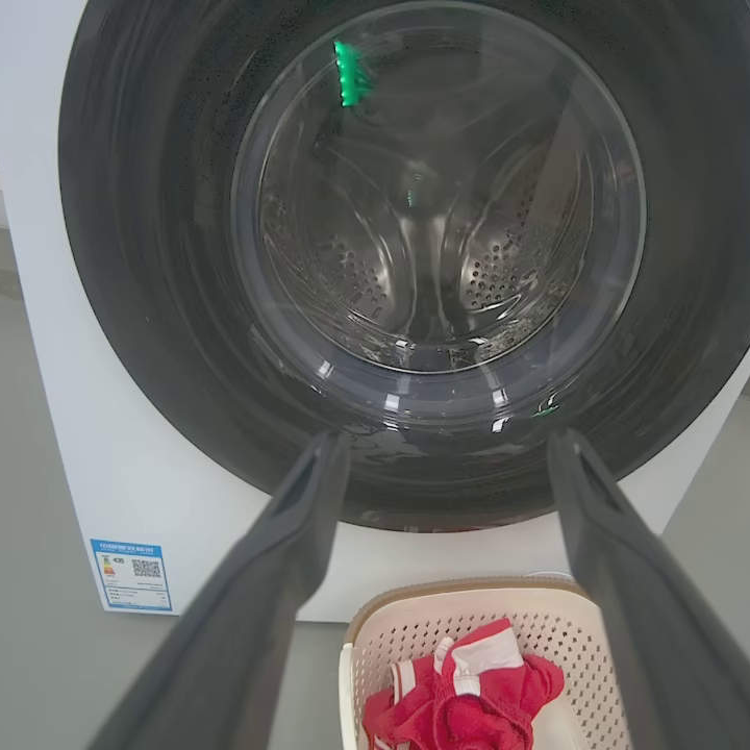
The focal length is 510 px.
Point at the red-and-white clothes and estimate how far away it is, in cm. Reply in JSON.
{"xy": [457, 703], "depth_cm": 47.4}
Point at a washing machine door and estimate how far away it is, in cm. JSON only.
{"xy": [132, 261], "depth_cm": 37.3}
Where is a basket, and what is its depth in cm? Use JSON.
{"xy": [468, 593], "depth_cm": 56.1}
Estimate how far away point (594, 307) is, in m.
0.449
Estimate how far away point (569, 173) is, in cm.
40.9
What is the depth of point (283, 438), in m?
0.462
